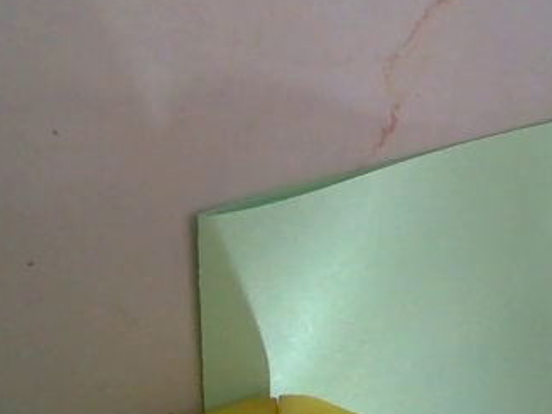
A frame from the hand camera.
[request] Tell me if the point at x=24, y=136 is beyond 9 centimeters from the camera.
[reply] No.
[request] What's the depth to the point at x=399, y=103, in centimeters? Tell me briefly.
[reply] The point at x=399, y=103 has a depth from the camera of 9.5 centimeters.
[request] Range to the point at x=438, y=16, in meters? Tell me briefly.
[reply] Seen from the camera, the point at x=438, y=16 lies at a depth of 0.095 meters.
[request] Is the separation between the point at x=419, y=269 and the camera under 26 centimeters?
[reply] Yes.
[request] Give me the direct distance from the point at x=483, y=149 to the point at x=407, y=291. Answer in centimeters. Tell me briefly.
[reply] Straight-line distance, the point at x=483, y=149 to the point at x=407, y=291: 2.7 centimeters.
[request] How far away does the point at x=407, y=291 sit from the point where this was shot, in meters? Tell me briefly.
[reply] The point at x=407, y=291 sits 0.106 meters from the camera.
